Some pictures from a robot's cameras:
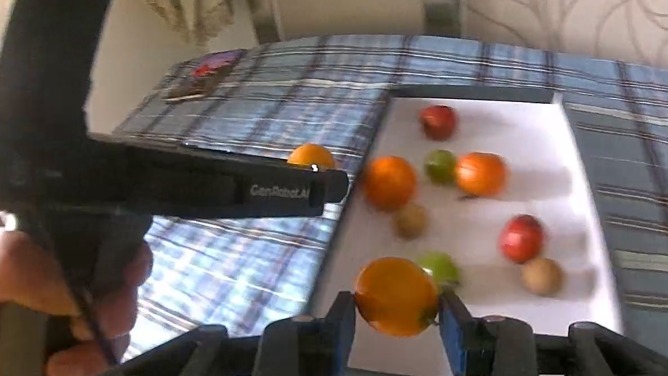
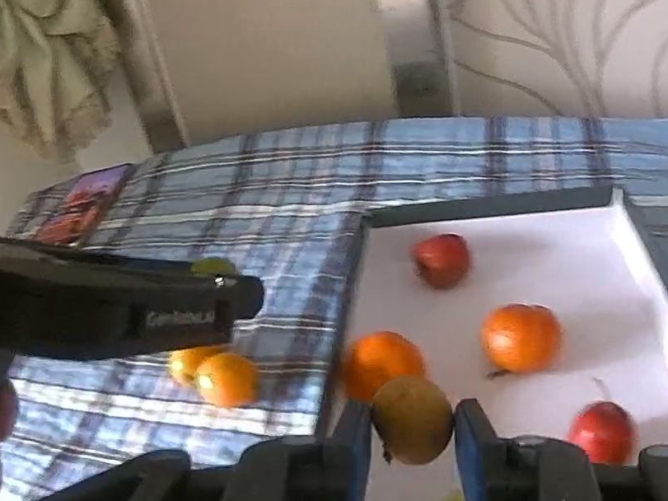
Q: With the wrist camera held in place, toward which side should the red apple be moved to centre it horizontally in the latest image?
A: left
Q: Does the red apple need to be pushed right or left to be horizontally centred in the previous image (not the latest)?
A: left
